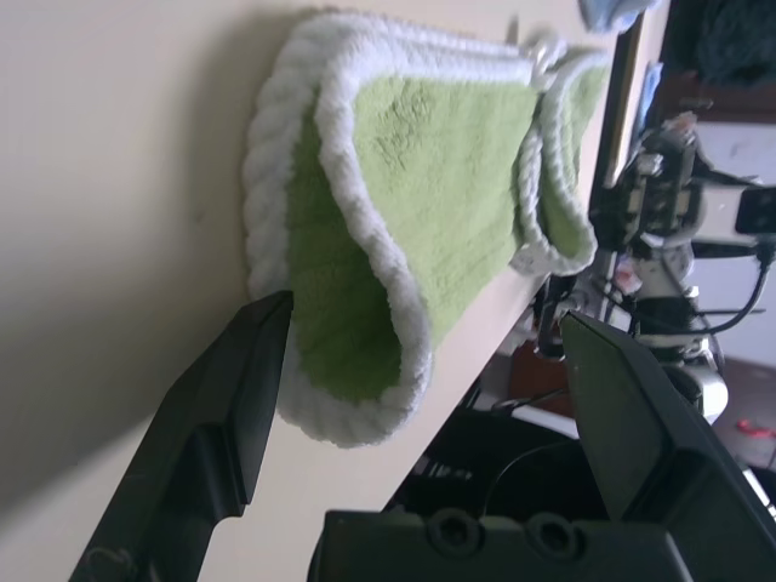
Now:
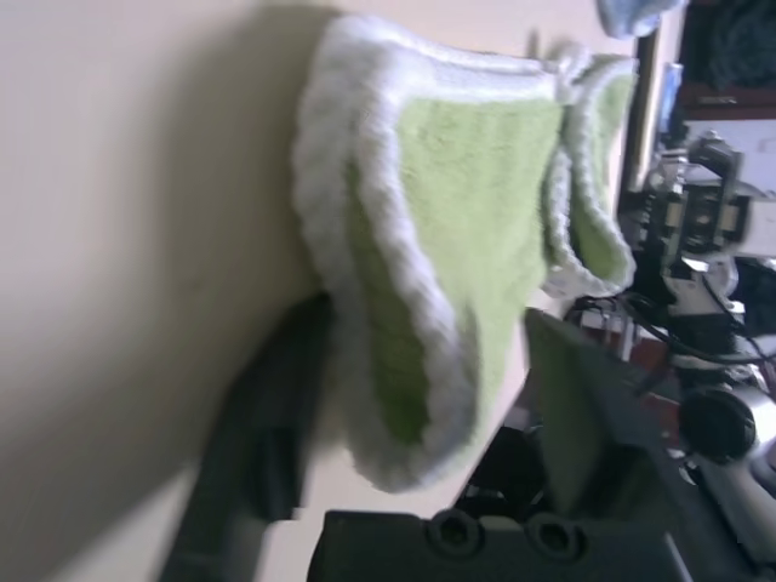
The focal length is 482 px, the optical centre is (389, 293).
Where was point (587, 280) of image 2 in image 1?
[553, 258]
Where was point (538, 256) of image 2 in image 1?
[509, 232]
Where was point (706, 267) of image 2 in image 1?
[666, 252]
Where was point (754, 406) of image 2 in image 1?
[704, 383]
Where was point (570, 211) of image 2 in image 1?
[540, 191]
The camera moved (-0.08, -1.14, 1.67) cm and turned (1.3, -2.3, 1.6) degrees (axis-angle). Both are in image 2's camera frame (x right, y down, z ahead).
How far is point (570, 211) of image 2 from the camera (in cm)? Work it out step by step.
Same point in image 1: (540, 191)
Lens distortion: small
With the camera's turn undone = (540, 191) rotated by (-1.3, 2.3, -1.6) degrees = (558, 197)
Shift in y = 197 − 211 = -14 px
Pixels from centre = 197 − 293 = -96 px
Depth = (focal length × move down − pixels from centre × move ahead) ÷ shift = (482 × (-1.14) − (-96) × 1.67) ÷ (-14) = (-549.48 − (-160.32)) ÷ (-14) = -389.16 ÷ (-14) = 27.8 cm
